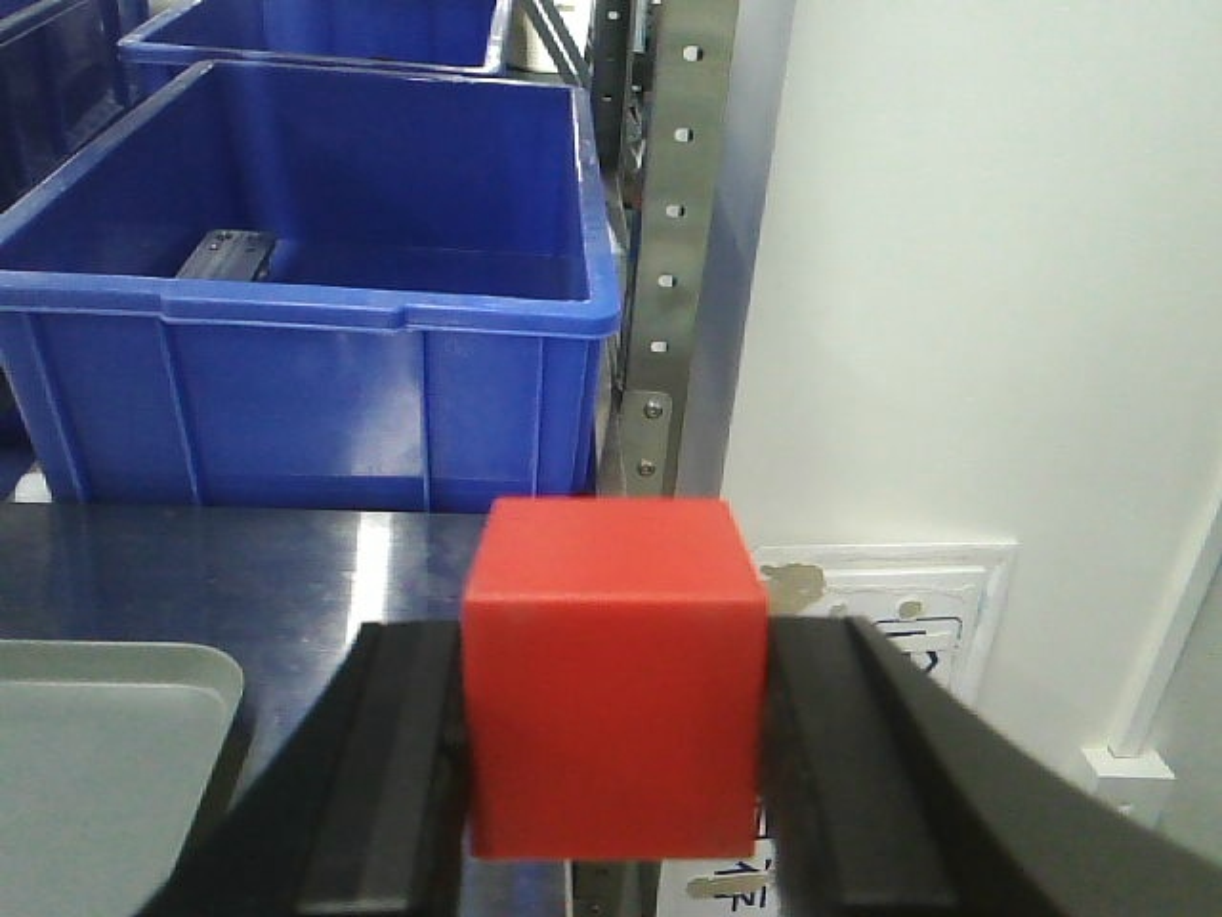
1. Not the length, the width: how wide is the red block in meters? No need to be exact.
0.03 meters
